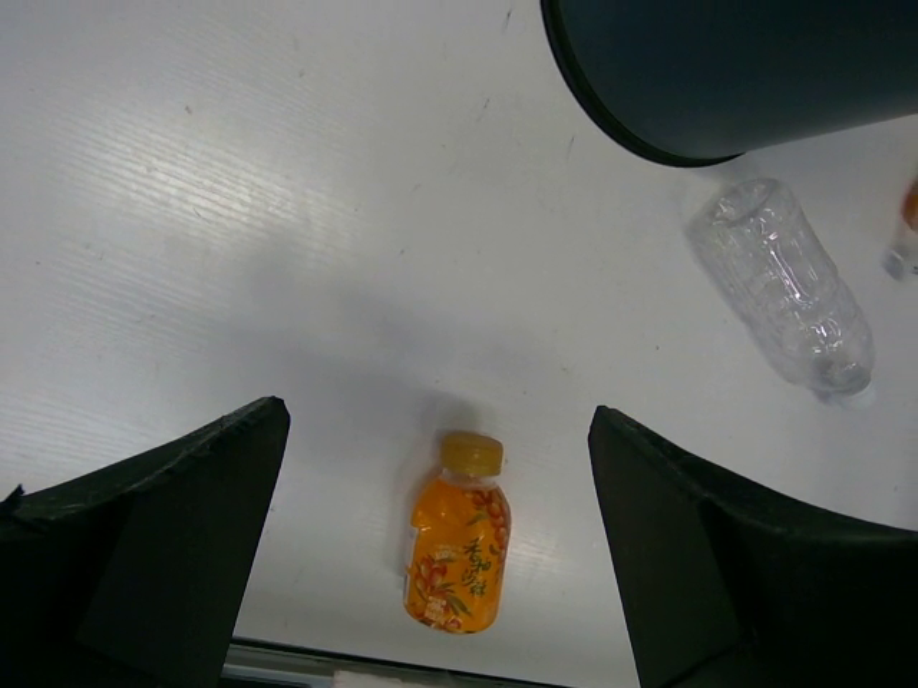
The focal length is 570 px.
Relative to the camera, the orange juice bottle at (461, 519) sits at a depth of 0.340 meters.
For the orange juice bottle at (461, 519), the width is 0.060 meters.
